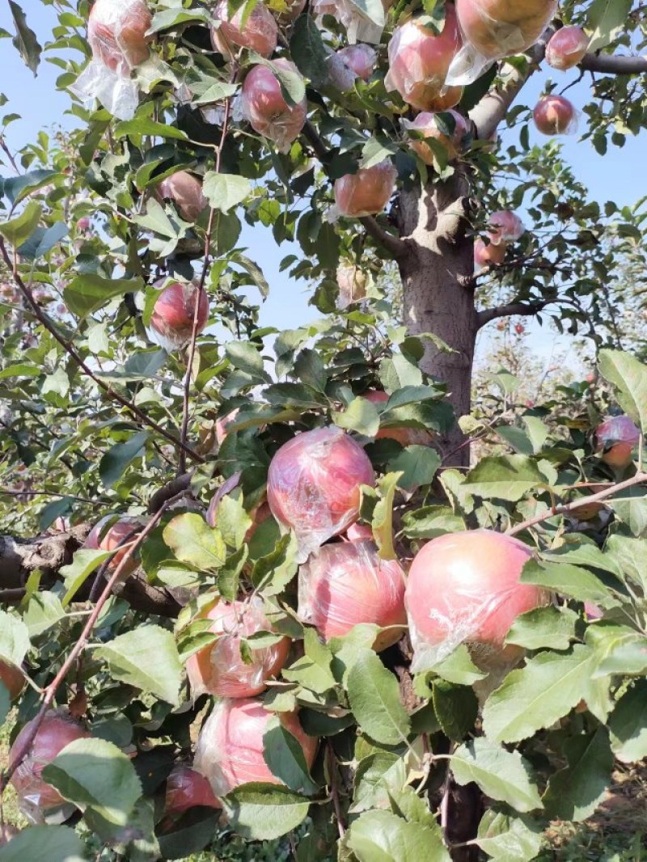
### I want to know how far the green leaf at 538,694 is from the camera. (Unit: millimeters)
564 millimeters

